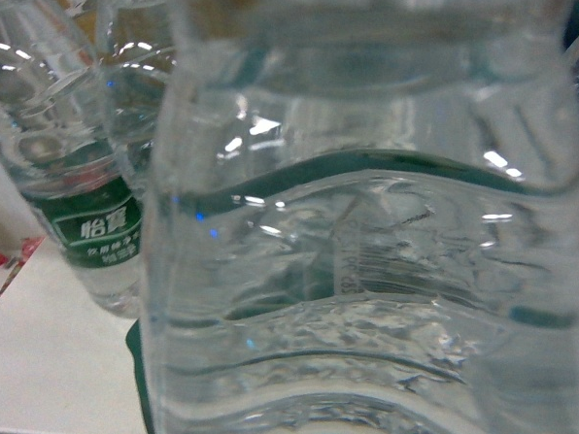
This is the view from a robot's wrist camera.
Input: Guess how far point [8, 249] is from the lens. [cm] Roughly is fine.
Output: 65 cm, roughly.
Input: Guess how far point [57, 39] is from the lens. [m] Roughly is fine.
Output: Maybe 0.17 m.
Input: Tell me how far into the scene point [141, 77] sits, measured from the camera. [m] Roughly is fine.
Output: Close to 0.16 m.
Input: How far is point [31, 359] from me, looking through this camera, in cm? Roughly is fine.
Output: About 26 cm from the camera.
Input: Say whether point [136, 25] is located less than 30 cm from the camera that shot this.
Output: Yes.
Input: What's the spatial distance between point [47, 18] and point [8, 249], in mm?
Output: Around 625 mm, point to point.
